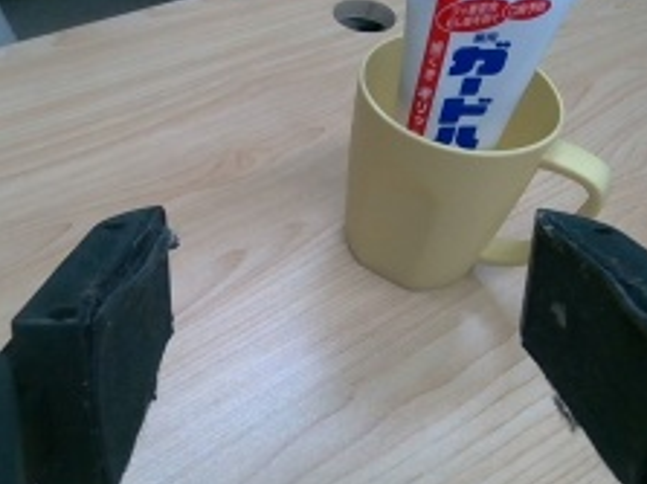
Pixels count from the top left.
### Work out how much farther point (x=297, y=50) lies from the camera than point (x=155, y=140) does. I need it in cm. Tell me briefly.
By about 7.5 centimeters.

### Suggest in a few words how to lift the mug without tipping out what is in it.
Grip its handle, keep it upright

### How far does the camera sit from the white toothpaste tube near (x=477, y=50), in cm? Tell me briefly.
23.2 centimeters from the camera.

### How far is point (x=532, y=68) from where the picture was taken, in cm? Tell me briefly.
Around 24.1 centimeters.

### What's the camera depth reading for point (x=529, y=105), in cm? Answer in a sentence.
I'd say 28.6 centimeters.

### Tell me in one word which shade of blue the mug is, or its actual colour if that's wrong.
Yellow

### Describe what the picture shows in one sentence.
A pale yellow mug holding a white tube with red and blue Japanese lettering stands on a light wood-grain table, with two dark gripper fingers in the foreground.

